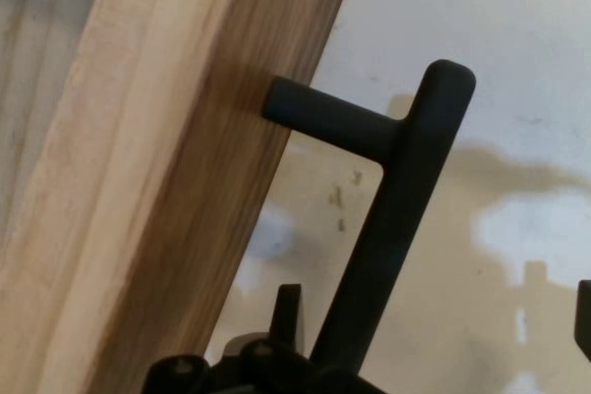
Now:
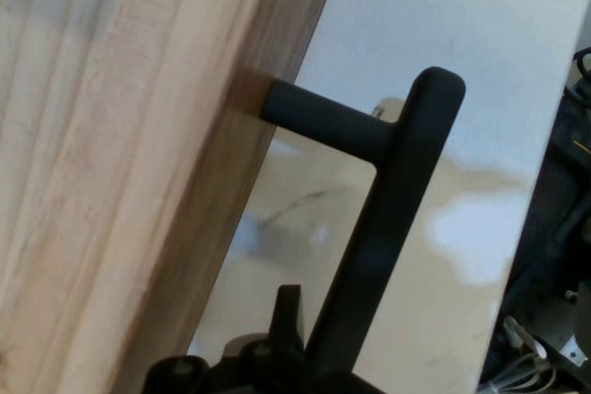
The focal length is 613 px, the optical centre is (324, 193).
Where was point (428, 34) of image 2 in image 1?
out of view
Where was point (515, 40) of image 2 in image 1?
out of view
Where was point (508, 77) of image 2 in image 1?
out of view
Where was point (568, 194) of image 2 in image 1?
out of view
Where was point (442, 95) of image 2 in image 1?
moved
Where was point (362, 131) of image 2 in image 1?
moved
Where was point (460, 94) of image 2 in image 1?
moved
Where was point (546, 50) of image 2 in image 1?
out of view
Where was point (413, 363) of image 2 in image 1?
out of view
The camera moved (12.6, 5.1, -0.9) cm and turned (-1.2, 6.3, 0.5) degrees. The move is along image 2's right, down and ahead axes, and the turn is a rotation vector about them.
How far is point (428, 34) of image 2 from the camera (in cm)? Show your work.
Same point in image 1: out of view, so can't triangulate
Estimated depth: about 25.2 cm
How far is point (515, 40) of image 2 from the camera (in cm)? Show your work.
Same point in image 1: out of view, so can't triangulate
Estimated depth: about 25.1 cm
